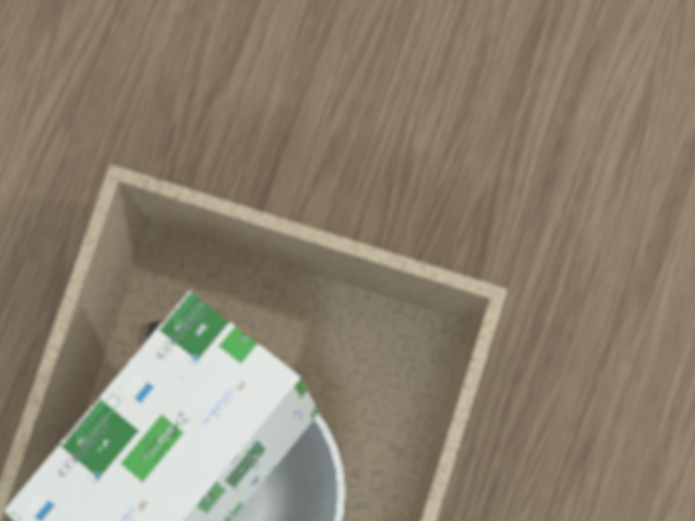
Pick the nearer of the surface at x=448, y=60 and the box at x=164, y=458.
The box at x=164, y=458.
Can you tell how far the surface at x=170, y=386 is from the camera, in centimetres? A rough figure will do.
62 cm.
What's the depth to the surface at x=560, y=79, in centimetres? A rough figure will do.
82 cm.
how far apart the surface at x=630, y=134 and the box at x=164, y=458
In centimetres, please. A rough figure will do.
35 cm.
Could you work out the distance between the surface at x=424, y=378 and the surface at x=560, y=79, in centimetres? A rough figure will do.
19 cm.
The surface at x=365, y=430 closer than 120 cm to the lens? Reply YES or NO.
YES.
